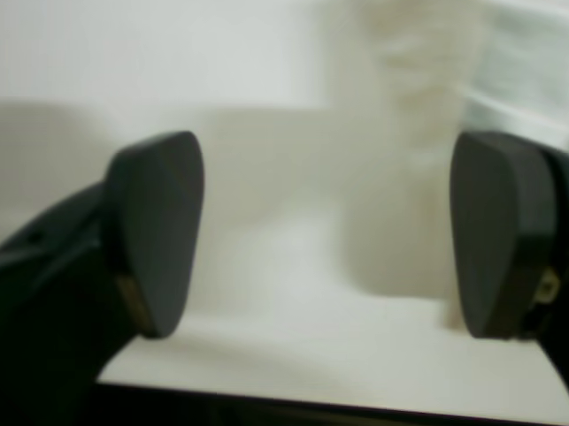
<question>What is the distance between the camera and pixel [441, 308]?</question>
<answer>158 millimeters</answer>
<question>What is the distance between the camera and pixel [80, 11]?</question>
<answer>167 millimeters</answer>
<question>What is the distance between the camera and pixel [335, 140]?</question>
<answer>150 millimeters</answer>
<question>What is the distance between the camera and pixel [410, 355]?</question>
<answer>168 millimeters</answer>
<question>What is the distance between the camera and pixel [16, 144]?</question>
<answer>196 millimeters</answer>
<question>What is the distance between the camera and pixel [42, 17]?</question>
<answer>173 millimeters</answer>
